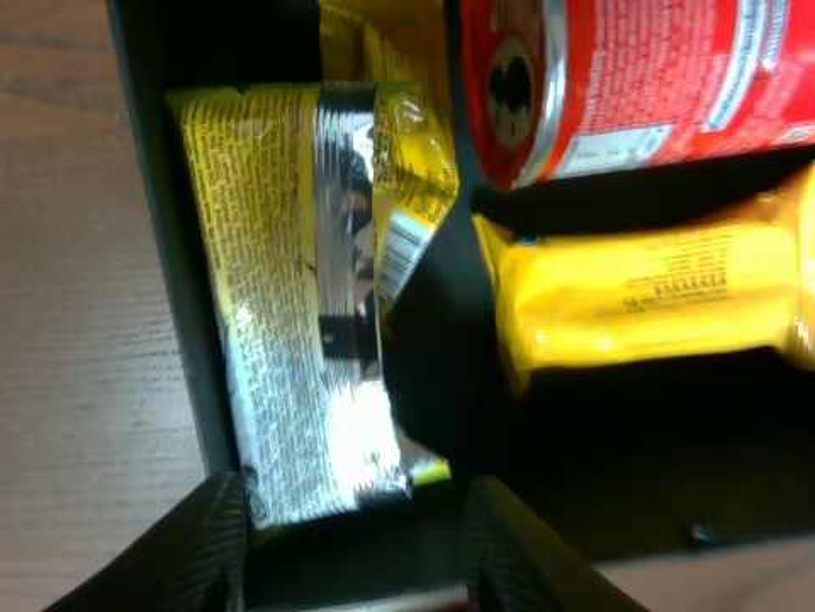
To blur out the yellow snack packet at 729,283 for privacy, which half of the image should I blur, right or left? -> right
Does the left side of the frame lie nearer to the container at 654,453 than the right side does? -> no
